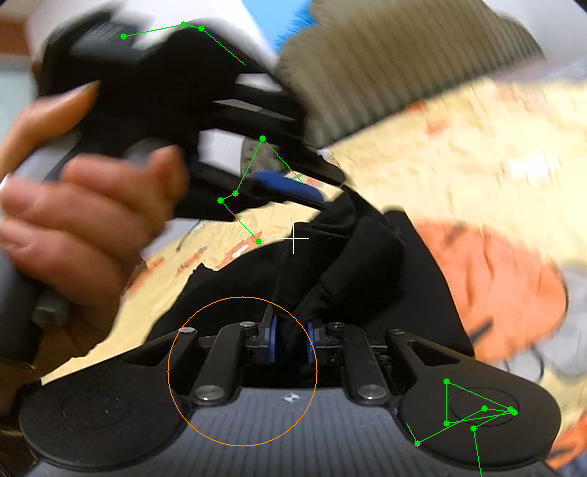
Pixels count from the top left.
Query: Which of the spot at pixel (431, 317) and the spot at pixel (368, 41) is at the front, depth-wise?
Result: Looking at the spot at pixel (431, 317) and the spot at pixel (368, 41), the camera sits closer to the spot at pixel (431, 317).
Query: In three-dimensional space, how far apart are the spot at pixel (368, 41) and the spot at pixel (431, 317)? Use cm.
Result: The spot at pixel (431, 317) lies at a distance from the spot at pixel (368, 41) of about 132.2cm.
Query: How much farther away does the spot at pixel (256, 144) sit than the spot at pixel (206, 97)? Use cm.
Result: The extra depth of the spot at pixel (256, 144) over the spot at pixel (206, 97) is 106.7cm.
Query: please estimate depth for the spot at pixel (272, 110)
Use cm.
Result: From the lens, the spot at pixel (272, 110) is about 12.2cm away.
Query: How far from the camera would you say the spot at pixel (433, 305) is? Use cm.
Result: In this image, the depth of the spot at pixel (433, 305) is roughly 12.5cm.
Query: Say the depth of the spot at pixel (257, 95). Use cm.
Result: In this image, the depth of the spot at pixel (257, 95) is roughly 11.5cm.
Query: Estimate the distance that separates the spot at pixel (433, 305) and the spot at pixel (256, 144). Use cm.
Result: The spot at pixel (433, 305) and the spot at pixel (256, 144) are 117.3cm apart.
